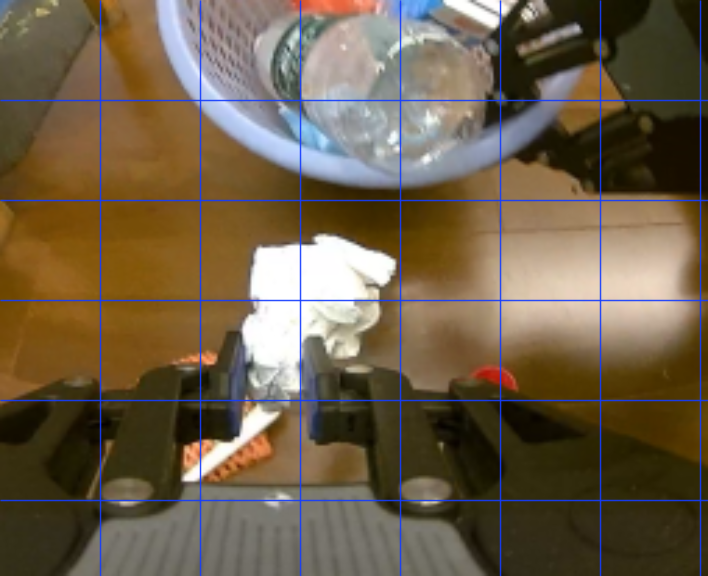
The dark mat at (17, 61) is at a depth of 587 millimetres.
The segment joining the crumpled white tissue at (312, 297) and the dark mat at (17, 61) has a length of 735 millimetres.
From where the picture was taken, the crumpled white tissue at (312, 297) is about 147 millimetres away.
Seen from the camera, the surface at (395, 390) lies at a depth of 98 millimetres.
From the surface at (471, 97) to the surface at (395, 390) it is 137 millimetres.
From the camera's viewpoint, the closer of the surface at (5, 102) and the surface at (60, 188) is the surface at (60, 188).
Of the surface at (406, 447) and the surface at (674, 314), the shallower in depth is the surface at (406, 447).
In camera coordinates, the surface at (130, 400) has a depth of 86 millimetres.
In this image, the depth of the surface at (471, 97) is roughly 190 millimetres.
